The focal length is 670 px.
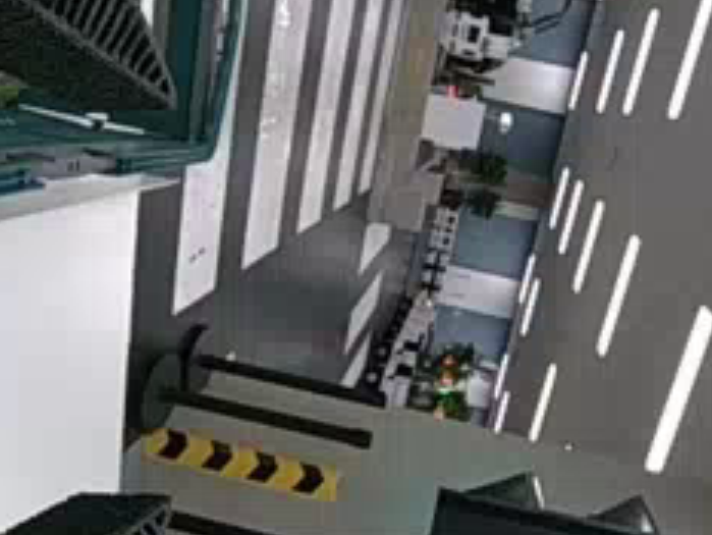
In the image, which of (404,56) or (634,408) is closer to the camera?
(634,408)

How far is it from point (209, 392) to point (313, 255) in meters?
1.86

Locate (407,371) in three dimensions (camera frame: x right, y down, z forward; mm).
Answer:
(868, 1704, 10737)

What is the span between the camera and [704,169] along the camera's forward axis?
15.787 feet

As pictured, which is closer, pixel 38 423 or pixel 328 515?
pixel 38 423

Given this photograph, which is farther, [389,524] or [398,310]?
[398,310]

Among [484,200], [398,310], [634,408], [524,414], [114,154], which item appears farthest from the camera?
[484,200]

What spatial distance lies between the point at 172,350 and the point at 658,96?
238.27 inches

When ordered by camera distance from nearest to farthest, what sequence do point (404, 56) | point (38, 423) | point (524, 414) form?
point (38, 423) → point (404, 56) → point (524, 414)

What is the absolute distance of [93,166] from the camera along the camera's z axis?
358 mm

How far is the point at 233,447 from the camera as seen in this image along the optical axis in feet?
8.80

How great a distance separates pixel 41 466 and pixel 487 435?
280.4 centimetres

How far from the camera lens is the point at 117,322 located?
725mm

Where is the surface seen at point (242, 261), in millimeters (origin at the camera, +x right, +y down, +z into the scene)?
(-566, -27, 3469)

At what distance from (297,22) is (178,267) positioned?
58.68 inches

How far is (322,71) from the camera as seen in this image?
4.09 meters

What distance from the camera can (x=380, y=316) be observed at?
10211 mm

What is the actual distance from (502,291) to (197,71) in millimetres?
16415

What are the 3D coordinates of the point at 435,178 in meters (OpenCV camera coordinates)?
(1.057, -1.151, 8.678)

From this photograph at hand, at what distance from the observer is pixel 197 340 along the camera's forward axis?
9.925ft

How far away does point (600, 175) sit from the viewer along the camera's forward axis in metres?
9.07

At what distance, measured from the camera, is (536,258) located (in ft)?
47.09

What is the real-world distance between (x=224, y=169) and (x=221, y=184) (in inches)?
2.73
